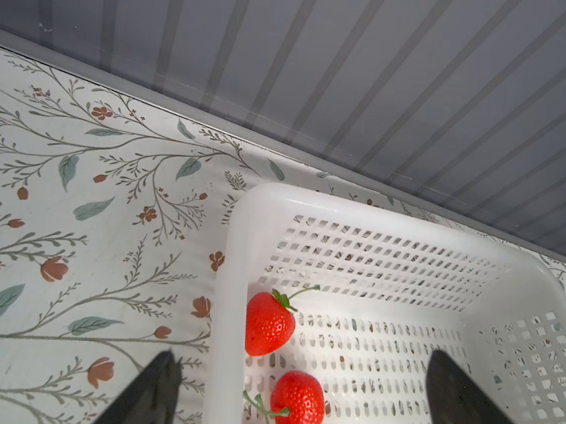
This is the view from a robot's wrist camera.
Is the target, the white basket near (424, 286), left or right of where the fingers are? Right, that's it.
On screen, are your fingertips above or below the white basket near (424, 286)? The fingertips appear below the white basket near (424, 286) in the 2D image.
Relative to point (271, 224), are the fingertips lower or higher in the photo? The fingertips are lower in the photo.
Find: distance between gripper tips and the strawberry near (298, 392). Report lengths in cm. 15.8 cm, roughly.
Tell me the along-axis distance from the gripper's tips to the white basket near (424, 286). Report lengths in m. The white basket near (424, 286): 0.184 m.
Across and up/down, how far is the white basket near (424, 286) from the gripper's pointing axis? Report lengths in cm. Go 12.2 cm to the right and 14.7 cm down.
